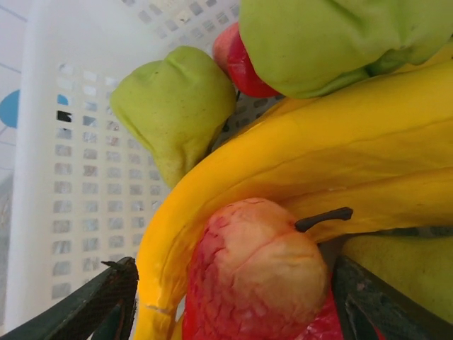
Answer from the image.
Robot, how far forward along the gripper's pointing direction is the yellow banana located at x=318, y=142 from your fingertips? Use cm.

1.9cm.

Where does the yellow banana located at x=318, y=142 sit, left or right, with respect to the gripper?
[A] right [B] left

[A]

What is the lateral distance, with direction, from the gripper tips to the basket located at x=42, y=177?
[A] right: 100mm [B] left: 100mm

[B]

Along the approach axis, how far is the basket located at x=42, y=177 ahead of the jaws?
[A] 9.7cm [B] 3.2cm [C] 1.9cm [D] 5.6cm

[D]

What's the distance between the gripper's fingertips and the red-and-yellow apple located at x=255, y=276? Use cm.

1.4cm.

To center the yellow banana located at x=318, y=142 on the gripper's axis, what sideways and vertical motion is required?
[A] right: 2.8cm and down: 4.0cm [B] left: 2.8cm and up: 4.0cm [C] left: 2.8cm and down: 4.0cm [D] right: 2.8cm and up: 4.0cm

[D]

